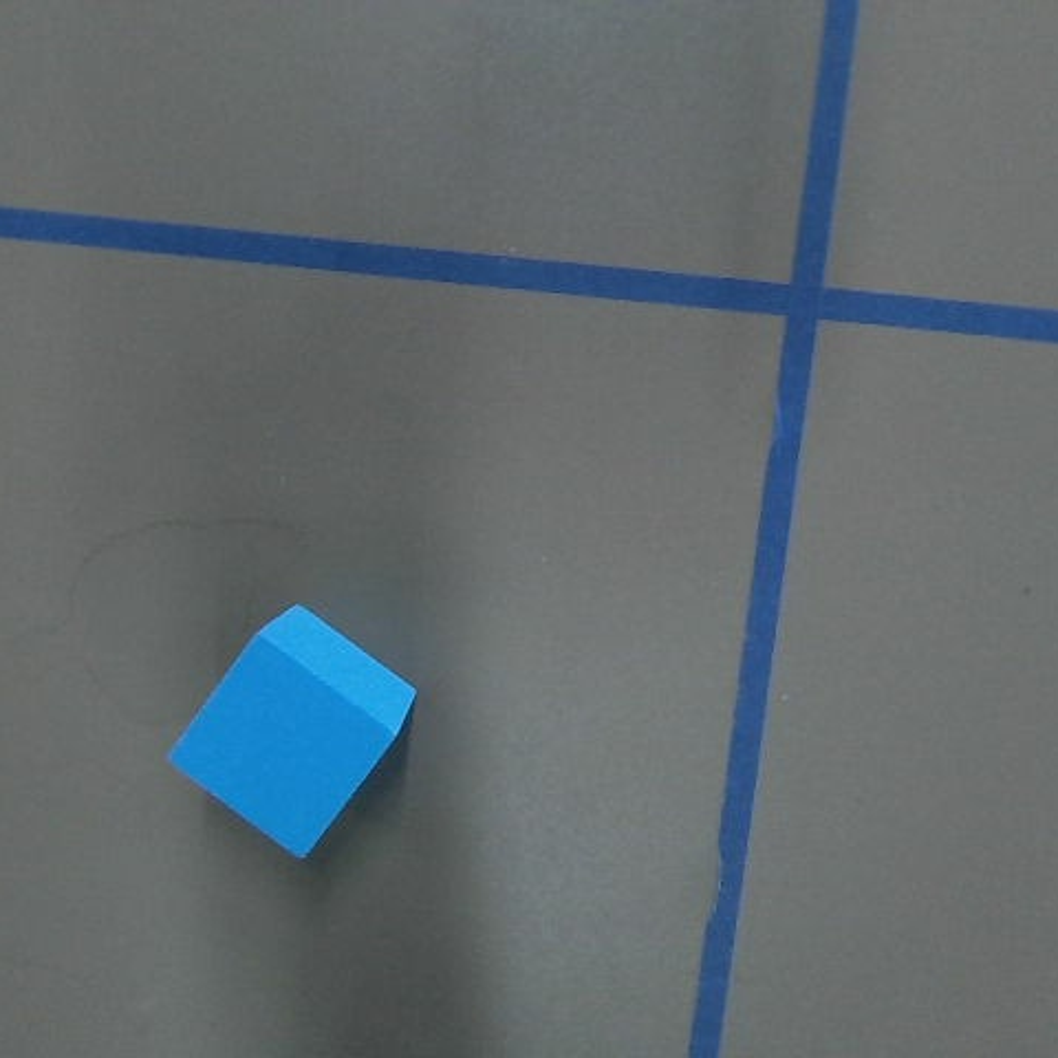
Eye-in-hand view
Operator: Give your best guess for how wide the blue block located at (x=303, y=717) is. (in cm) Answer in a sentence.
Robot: The span of the blue block located at (x=303, y=717) from edge to edge is 5.0cm.
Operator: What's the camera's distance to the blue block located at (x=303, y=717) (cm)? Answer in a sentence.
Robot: The blue block located at (x=303, y=717) is at a depth of 29.3cm.
